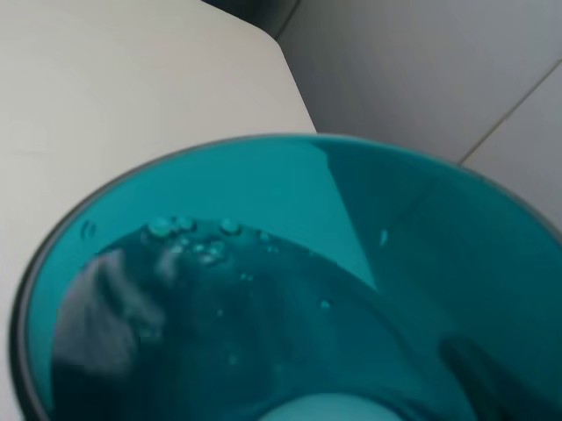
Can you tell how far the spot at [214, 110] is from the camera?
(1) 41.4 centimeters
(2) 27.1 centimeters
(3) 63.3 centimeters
(1)
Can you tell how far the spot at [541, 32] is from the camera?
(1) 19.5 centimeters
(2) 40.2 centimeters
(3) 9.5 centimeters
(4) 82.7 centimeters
(2)
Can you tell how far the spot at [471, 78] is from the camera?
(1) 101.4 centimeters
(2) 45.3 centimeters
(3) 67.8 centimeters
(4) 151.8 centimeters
(2)
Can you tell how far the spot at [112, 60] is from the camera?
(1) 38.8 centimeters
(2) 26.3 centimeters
(1)
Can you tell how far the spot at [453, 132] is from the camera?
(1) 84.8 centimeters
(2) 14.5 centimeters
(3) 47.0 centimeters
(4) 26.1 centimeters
(3)
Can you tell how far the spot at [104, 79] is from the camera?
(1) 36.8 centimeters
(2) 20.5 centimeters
(1)
